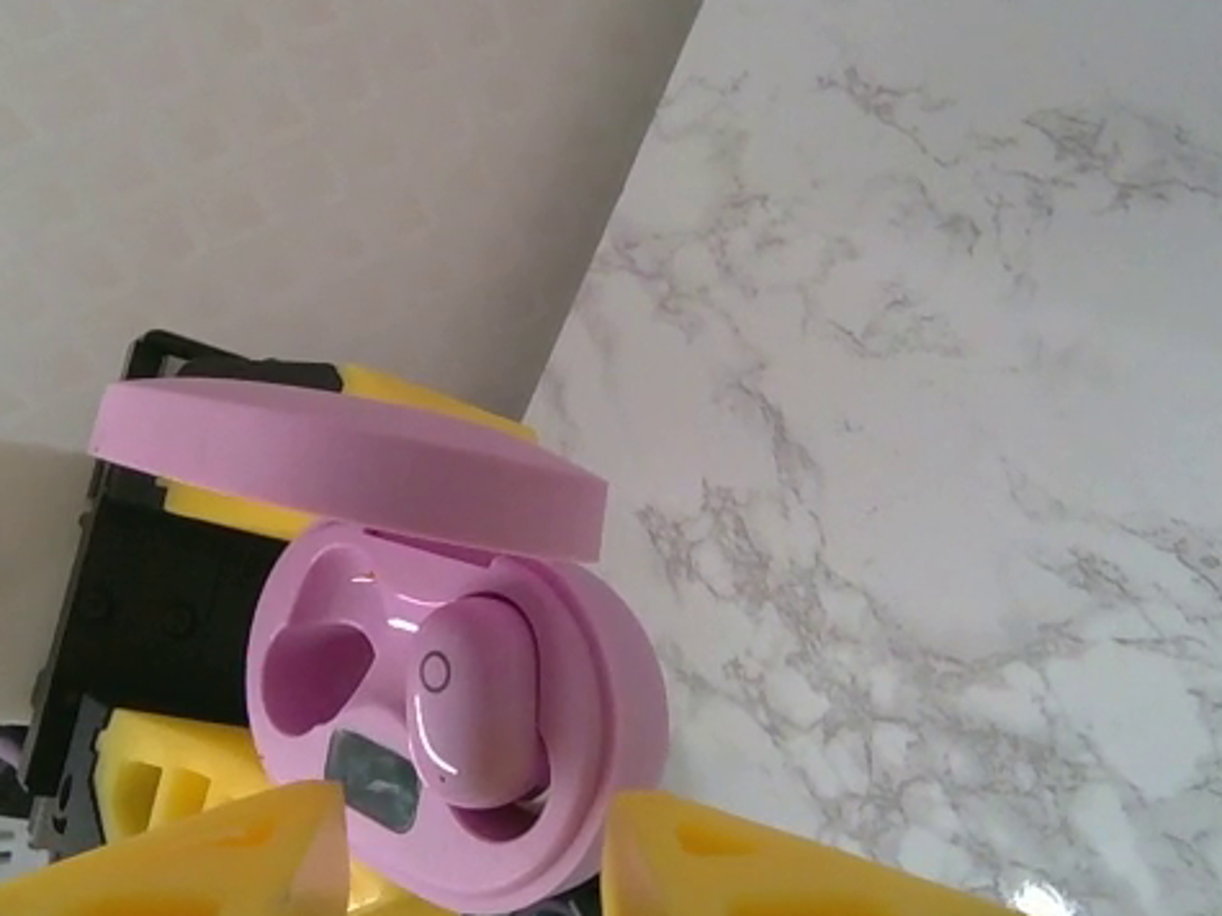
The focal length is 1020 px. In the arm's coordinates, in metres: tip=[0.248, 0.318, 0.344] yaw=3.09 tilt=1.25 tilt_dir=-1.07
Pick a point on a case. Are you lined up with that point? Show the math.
Case: pixel (613, 719)
Going straight down, the gripper lands at: (551, 835)
Error right in the image ≈ 0.007 m
Error up in the image ≈ 0.010 m
Image right, in the arm's axes = (cos(yaw), sin(yaw)) = (cos(3.09), sin(3.09)) = (-0.999, 0.052)
Image up, in the arm's axes = (-sin(yaw), cos(yaw)) = (-0.052, -0.999)
Move = error right · image right + error up · image up = 0.007 · (-0.999, 0.052) + 0.010 · (-0.052, -0.999) = (-0.008, -0.010) m
Goal = tip + move = (0.248, 0.318) + (-0.008, -0.010) = (0.240, 0.308) m
Distance to move = √((-0.008)² + (-0.010)²) = 0.013 m
Lined up (within 0.02 m)? 0.013 < 0.02, so yes
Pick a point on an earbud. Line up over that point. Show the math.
Earbud: pixel (477, 706)
Going straight down, the gripper lands at: (551, 835)
Error right in the image ≈ -0.002 m
Error up in the image ≈ 0.012 m
Image right, in the arm's axes = (cos(yaw), sin(yaw)) = (cos(3.09), sin(3.09)) = (-0.999, 0.052)
Image up, in the arm's axes = (-sin(yaw), cos(yaw)) = (-0.052, -0.999)
Move = error right · image right + error up · image up = -0.002 · (-0.999, 0.052) + 0.012 · (-0.052, -0.999) = (0.001, -0.012) m
Goal = tip + move = (0.248, 0.318) + (0.001, -0.012) = (0.249, 0.306) m
Distance to move = √(0.001² + (-0.012)²) = 0.012 m
Lined up to begin with (within 0.02 m)? 0.012 < 0.02, so yes
